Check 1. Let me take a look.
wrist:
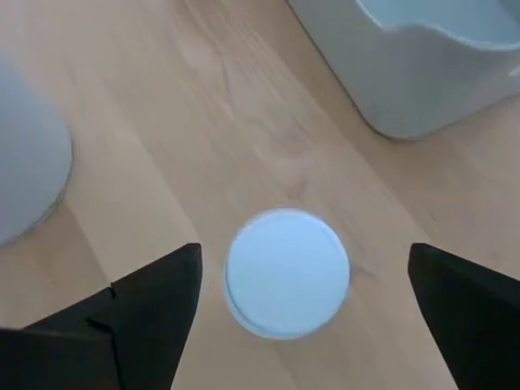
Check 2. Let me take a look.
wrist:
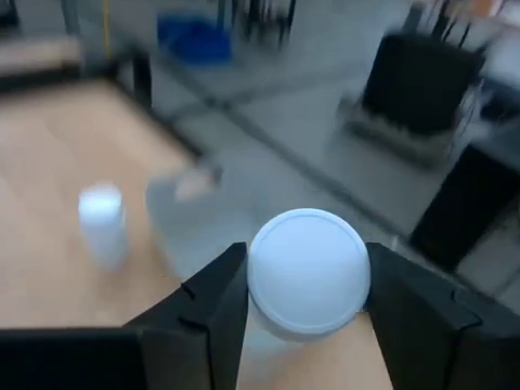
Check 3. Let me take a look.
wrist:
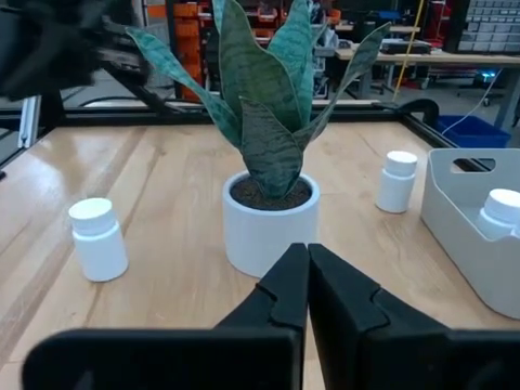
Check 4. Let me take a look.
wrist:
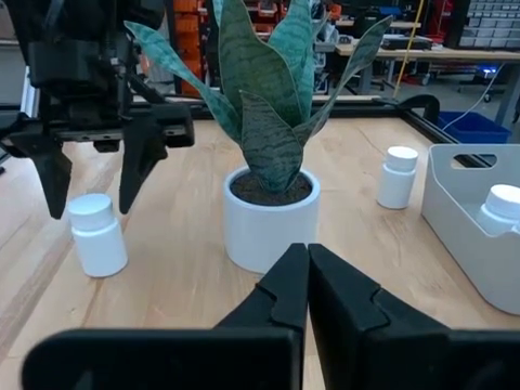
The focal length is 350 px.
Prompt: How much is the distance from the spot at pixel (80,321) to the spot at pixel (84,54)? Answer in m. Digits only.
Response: 0.216

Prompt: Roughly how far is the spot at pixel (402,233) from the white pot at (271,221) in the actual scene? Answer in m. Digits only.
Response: 0.175

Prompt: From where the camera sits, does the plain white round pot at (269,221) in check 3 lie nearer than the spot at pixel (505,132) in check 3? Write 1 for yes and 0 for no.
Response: 1

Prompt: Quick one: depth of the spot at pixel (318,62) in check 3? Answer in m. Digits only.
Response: 2.136

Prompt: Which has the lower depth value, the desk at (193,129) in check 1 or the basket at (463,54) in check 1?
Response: basket

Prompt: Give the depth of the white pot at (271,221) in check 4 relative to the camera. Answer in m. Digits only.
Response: 0.306

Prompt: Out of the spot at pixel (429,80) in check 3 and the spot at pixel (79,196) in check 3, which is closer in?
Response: spot at pixel (79,196) in check 3

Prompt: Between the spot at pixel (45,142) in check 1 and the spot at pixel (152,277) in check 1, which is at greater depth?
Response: spot at pixel (45,142) in check 1

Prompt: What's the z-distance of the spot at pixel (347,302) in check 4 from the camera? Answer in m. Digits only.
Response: 0.066

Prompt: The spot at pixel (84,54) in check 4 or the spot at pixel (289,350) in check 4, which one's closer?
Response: spot at pixel (289,350) in check 4

